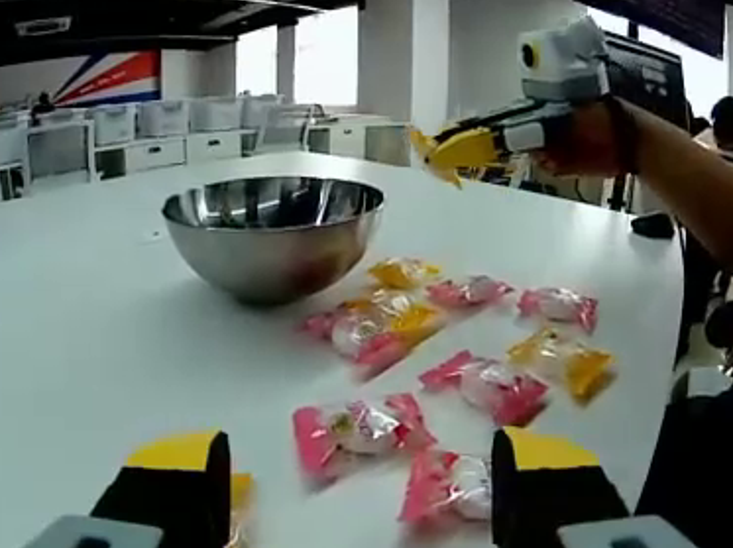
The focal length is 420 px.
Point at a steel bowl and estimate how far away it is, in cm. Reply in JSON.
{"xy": [272, 240], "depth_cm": 27.9}
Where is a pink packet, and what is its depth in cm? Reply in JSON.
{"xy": [498, 387], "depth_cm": 22.6}
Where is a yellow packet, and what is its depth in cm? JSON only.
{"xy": [559, 358], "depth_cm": 25.3}
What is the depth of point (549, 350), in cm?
26.4
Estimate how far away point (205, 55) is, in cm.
632.6
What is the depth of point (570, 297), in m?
0.340
